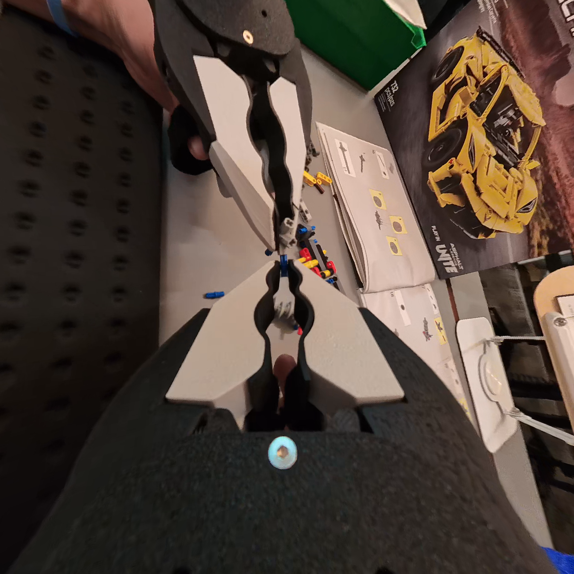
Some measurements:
Using depth, how far is pixel (546,539) from pixel (105,317)? No need to be exact.
81 cm
Can you see whether pixel (371,330) or pixel (18,491) is farther from the camera?
pixel (18,491)
Distance, pixel (371,330) to pixel (171,97)? No need to be exact.
22 cm
I'd like to know which is nearer the camera: pixel (140,269) or pixel (546,539).
pixel (140,269)
